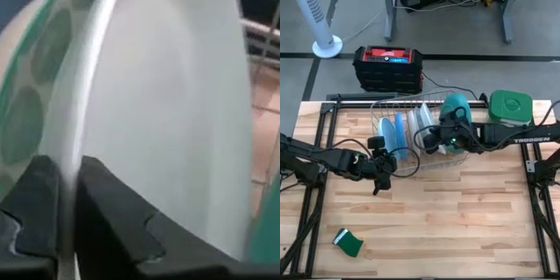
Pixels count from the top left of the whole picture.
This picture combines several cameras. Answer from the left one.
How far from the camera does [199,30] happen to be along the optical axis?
0.20 m

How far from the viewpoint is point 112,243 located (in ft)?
0.23

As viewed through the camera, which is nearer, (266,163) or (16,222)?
(16,222)

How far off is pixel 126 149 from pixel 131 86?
0.03m

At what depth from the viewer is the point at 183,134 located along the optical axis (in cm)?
21.2

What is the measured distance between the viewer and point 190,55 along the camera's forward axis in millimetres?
205

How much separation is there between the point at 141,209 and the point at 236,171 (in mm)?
174

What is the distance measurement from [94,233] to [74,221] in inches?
0.59

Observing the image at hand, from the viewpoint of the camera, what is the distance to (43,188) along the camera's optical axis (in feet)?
0.27

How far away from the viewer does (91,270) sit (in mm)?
84

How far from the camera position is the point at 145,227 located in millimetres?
72

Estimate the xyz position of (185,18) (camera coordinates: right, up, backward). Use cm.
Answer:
(2.0, 5.4, -19.6)

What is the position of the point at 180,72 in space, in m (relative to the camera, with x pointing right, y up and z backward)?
(0.018, 0.031, -0.203)

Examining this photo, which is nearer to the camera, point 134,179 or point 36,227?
point 36,227

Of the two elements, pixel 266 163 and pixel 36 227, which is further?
pixel 266 163

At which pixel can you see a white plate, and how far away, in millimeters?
[173, 94], 201 millimeters

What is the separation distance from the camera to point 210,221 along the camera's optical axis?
0.789 feet

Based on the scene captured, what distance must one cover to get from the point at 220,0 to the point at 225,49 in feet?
0.08
